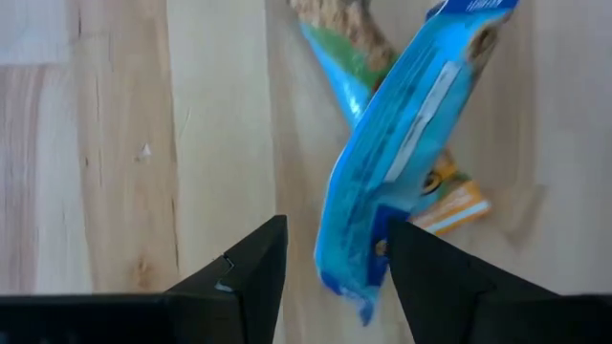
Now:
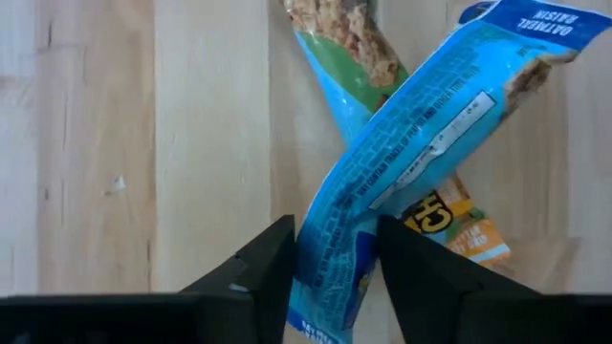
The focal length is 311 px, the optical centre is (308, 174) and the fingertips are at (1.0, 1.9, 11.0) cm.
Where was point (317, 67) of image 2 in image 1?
[320, 52]
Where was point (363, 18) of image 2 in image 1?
[360, 11]
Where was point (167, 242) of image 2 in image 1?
[189, 200]
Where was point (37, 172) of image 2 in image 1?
[78, 143]
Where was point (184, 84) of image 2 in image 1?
[195, 63]
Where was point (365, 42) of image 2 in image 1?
[363, 32]
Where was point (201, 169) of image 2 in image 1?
[214, 138]
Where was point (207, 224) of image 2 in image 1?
[223, 185]
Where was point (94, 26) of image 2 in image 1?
[116, 16]
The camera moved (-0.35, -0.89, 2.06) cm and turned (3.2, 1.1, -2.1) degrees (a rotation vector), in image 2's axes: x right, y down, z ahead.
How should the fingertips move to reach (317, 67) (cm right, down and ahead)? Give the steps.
In image 1: (320, 52)
Lens distortion: small
With the camera's turn undone = (320, 52) rotated by (-3.2, -1.1, 2.1) degrees = (318, 72)
Disparity in y = 72 − 67 = 5 px, too small to triangulate
Estimated depth ≈ 10.7 cm
Right of the camera = (x − centre x) × depth / focal length = (317 − 308) × 10.7 / 311 = 0.3 cm
Down from the camera = (y − centre y) × depth / focal length = (67 − 174) × 10.7 / 311 = -3.7 cm
From the fingertips = (right, down, depth) − fingertips = (0.3, -3.7, 10.7) − (1.0, 1.9, 11.0) = (-0.7, -5.6, -0.3) cm
If I closed now, would that point be between the fingertips? no
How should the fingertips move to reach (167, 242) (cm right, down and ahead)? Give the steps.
In image 1: (189, 200)
Lens distortion: small
With the camera's turn undone = (189, 200) rotated by (-3.2, -1.1, 2.1) degrees = (180, 213)
Disparity in y = 213 − 242 = -29 px
Pixels from centre = 213 − 174 = 39 px
Depth = (focal length × move down − pixels from centre × move ahead) / disparity = (311 × (-0.89) − 39 × 2.06) / (-29) = (-276.79 − 80.34) / (-29) = -357.13 / (-29) = 12.3 cm
Right of the camera = (x − centre x) × depth / focal length = (167 − 308) × 12.3 / 311 = -5.6 cm
Down from the camera = (y − centre y) × depth / focal length = (242 − 174) × 12.3 / 311 = 2.7 cm
From the fingertips = (right, down, depth) − fingertips = (-5.6, 2.7, 12.3) − (1.0, 1.9, 11.0) = (-6.6, 0.8, 1.3) cm
If I closed now, would that point be between the fingertips? no
